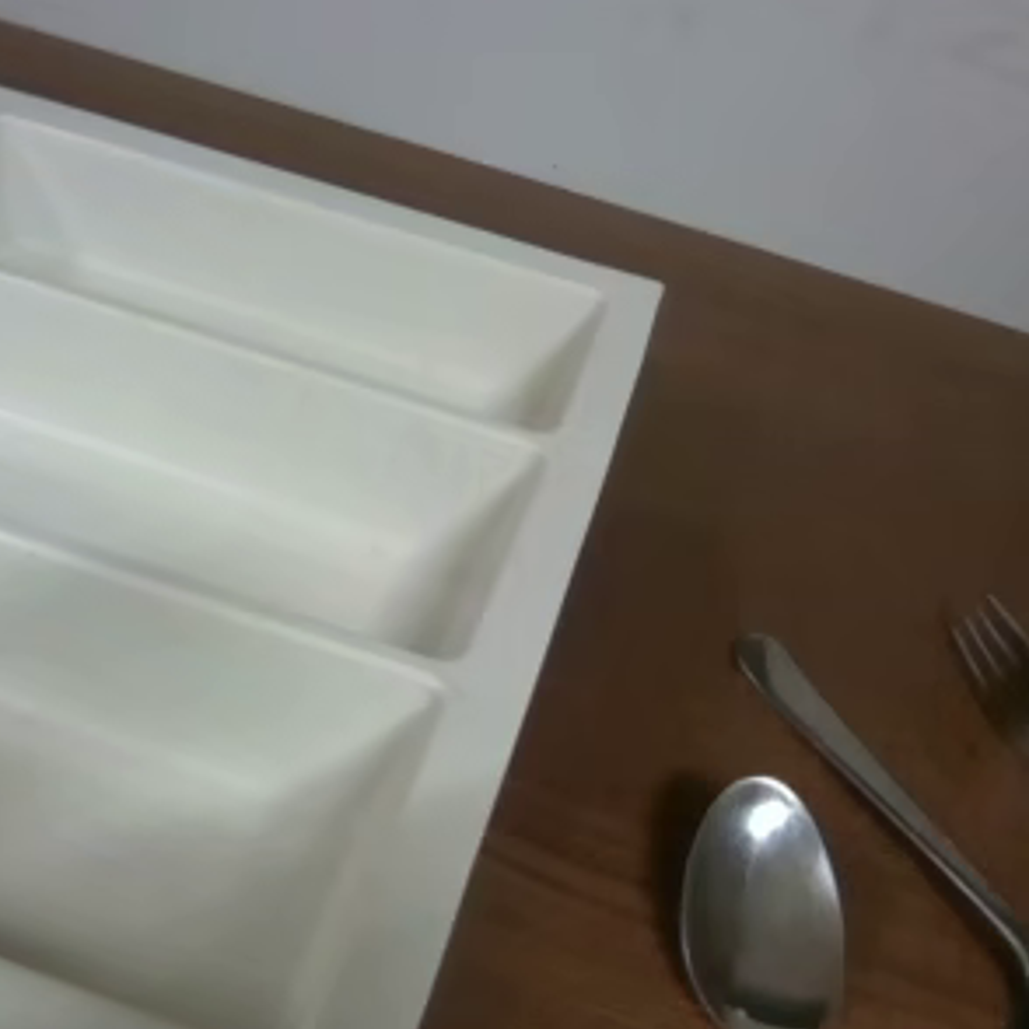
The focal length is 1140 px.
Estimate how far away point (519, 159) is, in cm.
60.1
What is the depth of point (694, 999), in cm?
26.0
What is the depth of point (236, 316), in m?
0.44
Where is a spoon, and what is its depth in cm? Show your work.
Pixel: (761, 922)
Endpoints: (691, 988), (841, 988)
Span in the image = 841 - 691 = 150 px
Physical span: about 3.4 cm
Depth = focal length * physical span / span in the image = 1140 * 3.4 / 150 = 25.8 cm
